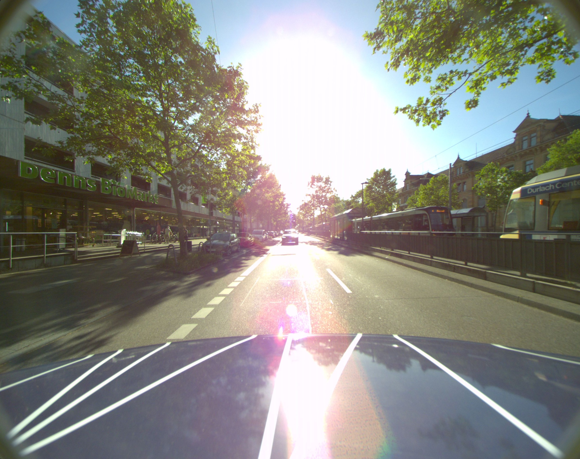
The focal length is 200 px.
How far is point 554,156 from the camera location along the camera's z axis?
24.6 meters

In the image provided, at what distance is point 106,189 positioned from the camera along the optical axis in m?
11.3

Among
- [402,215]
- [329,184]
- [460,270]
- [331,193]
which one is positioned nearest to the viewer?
[460,270]

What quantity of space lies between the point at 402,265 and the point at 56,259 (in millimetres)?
14478

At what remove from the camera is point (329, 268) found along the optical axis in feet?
28.6

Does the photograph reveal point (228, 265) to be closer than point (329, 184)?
Yes

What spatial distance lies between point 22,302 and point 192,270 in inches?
155

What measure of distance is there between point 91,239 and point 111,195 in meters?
4.81

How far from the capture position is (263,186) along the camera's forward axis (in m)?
22.4

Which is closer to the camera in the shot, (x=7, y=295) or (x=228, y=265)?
(x=7, y=295)

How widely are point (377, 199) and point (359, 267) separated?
32.1 metres

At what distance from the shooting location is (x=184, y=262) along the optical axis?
8839 mm

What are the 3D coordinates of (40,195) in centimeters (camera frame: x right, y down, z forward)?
(-1371, -200, 1113)

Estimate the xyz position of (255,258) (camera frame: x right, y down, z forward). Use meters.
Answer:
(-2.18, 1.62, 12.60)

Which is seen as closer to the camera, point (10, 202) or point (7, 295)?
point (7, 295)

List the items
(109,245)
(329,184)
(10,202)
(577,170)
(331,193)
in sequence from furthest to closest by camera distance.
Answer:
(331,193), (329,184), (109,245), (10,202), (577,170)

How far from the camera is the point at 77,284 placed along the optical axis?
20.9ft

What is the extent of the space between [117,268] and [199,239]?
72.7 ft

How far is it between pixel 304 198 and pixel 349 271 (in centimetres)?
3087

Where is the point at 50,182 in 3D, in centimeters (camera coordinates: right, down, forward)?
(-1020, -207, 862)

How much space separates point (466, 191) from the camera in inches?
1842

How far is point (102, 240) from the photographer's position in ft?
48.6

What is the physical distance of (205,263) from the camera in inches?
357
